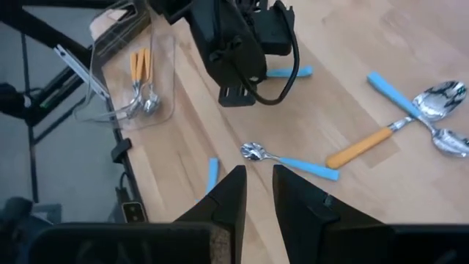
> Does the left side of the frame lie nearer to the light-blue plastic handle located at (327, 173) than the right side does?
no
> To make the centring error on the light-blue plastic handle worse, should the camera be rotated right or left?
left
